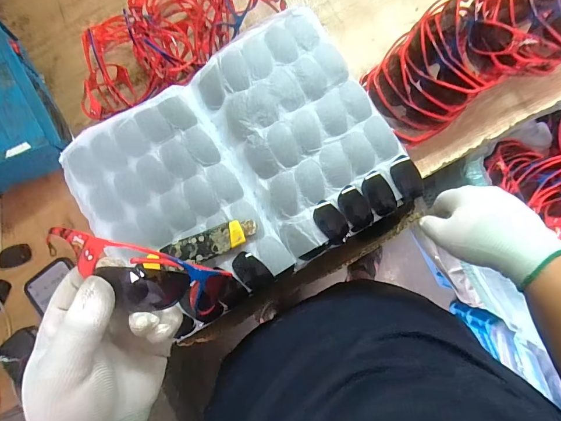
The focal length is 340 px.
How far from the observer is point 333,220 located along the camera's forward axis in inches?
18.20

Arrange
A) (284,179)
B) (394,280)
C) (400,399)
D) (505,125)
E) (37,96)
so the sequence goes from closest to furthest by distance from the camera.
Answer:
(400,399), (284,179), (37,96), (505,125), (394,280)

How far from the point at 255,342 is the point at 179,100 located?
0.308 metres

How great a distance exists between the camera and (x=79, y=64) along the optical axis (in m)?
0.568

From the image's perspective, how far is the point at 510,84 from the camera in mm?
553

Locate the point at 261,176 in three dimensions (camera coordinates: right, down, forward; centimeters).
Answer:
(-2.4, -4.4, 44.0)

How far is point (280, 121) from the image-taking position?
433 mm

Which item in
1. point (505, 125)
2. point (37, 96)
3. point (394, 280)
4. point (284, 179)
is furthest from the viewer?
point (394, 280)

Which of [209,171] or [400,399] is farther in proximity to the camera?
[209,171]

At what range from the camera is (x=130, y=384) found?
0.740 feet

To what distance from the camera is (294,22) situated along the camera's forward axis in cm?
44.3

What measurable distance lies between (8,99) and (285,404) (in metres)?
0.522

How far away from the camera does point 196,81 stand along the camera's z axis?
449 mm

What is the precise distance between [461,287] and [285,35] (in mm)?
891

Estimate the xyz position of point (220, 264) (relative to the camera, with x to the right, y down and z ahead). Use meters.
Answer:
(-0.075, 0.066, 0.428)

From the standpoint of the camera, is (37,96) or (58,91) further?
(58,91)

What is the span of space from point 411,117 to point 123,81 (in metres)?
0.454

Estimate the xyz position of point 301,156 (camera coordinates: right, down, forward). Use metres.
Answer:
(0.027, -0.069, 0.435)

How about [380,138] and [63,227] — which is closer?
[380,138]

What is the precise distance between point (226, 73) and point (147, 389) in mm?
362

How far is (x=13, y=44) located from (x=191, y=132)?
352 millimetres

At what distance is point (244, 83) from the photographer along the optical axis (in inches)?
17.27

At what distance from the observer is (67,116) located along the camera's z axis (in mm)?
556
